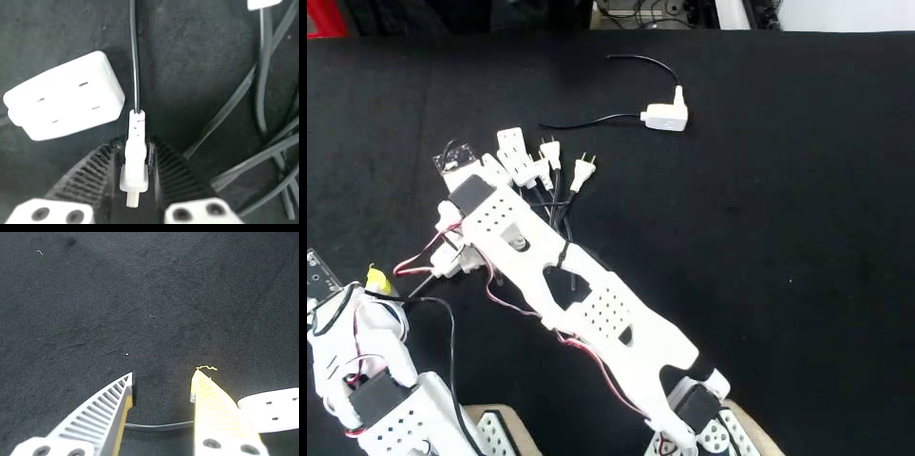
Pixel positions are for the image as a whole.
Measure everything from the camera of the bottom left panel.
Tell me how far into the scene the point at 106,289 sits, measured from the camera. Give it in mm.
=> 238mm
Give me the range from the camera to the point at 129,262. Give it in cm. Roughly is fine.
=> 26cm
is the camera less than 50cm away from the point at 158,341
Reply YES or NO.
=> YES
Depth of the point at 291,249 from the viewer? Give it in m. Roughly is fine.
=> 0.27m
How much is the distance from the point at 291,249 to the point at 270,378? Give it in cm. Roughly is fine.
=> 18cm
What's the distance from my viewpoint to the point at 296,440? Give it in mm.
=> 172mm
